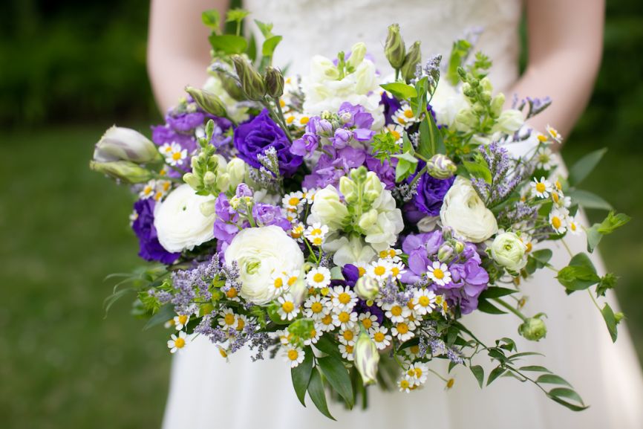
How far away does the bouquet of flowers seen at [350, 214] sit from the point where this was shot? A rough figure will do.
About 67 cm
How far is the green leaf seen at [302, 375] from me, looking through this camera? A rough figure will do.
About 69 cm
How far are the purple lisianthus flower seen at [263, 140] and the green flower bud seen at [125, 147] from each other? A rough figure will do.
About 12 cm
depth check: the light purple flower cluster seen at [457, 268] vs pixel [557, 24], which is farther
Pixel [557, 24]
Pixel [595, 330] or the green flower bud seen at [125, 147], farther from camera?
Pixel [595, 330]
